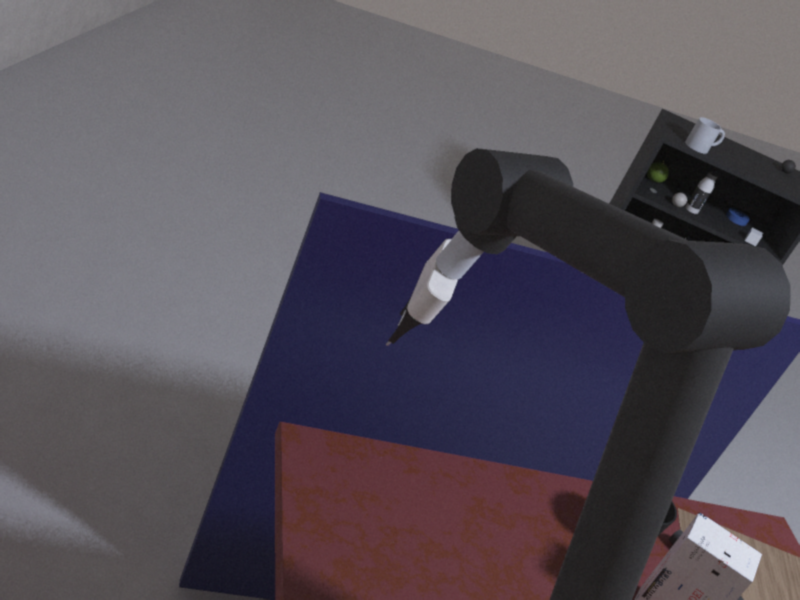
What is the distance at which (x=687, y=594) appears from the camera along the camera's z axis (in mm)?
1270

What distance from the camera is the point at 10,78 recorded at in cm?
331.3

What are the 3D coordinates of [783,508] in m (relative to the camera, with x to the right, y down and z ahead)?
(1.170, 0.636, 2.905)

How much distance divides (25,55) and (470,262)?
277.0cm

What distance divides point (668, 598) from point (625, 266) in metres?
0.57

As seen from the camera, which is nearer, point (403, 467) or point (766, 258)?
point (766, 258)

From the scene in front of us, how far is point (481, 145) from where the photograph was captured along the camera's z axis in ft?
14.29

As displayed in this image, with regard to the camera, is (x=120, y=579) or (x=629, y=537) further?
(x=120, y=579)

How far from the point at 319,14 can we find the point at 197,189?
85.18 inches

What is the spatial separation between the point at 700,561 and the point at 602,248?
50.8 centimetres

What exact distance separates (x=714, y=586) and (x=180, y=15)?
3.76m

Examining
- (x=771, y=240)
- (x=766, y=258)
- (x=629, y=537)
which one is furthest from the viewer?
(x=771, y=240)

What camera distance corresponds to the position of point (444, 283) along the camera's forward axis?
1.25 meters

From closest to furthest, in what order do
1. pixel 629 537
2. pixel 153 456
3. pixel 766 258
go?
pixel 766 258, pixel 629 537, pixel 153 456

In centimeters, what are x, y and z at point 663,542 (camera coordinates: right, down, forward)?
(40.9, 37.7, 147.8)

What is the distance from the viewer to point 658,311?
0.88m

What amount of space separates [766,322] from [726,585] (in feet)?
1.65

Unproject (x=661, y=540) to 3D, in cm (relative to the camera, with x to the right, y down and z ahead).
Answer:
(40.7, 37.4, 148.0)

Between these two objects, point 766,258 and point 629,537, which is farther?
point 629,537

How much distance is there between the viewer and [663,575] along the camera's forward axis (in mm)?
1278

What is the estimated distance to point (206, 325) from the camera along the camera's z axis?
103.07 inches

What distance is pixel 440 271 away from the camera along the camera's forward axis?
1264 mm

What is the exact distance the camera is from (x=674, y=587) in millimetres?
1276
